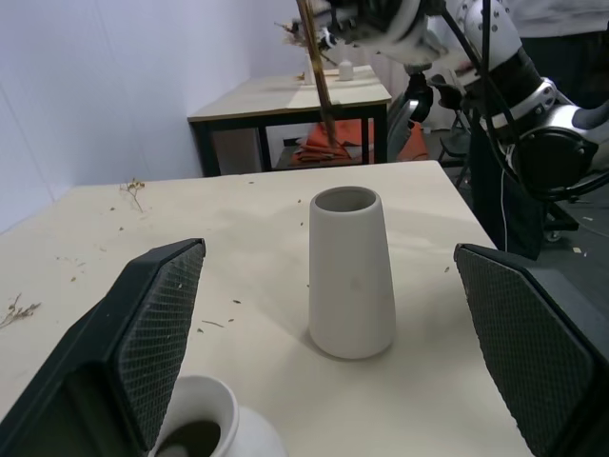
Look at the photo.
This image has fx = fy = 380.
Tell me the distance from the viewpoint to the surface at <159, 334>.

7.2 cm

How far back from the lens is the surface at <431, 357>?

31.4 cm

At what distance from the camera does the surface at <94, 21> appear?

81.6 cm

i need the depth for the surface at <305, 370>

31.5 cm

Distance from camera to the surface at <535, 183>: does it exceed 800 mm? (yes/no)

no

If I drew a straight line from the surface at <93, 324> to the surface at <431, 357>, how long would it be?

30.3 cm

